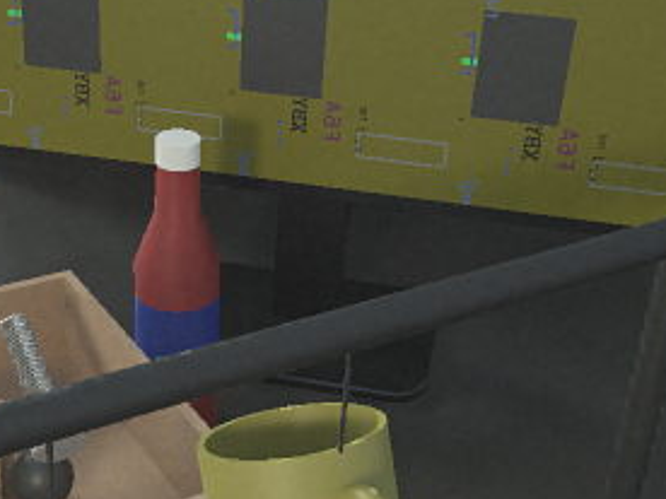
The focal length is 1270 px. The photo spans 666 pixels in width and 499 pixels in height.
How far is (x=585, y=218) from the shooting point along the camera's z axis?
0.98m

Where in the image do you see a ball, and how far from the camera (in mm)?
(34, 480), 815 mm

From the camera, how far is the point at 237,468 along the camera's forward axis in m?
0.45

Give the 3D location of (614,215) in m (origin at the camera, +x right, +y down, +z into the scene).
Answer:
(0.208, -0.024, 0.971)

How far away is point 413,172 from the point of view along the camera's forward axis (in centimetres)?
98.2

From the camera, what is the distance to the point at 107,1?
95.9 centimetres

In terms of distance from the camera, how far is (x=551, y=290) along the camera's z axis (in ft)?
1.53

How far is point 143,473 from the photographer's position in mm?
881

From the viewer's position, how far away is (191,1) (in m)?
0.95

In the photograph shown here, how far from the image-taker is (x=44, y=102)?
39.63 inches
